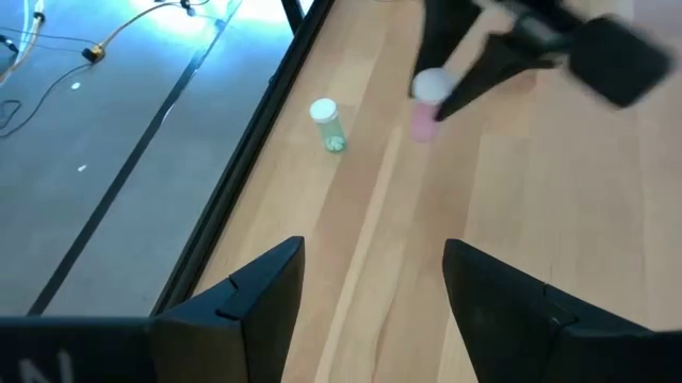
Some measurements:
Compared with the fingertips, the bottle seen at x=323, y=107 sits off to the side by 3.2 cm left.
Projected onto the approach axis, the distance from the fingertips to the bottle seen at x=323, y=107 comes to 25.6 cm.
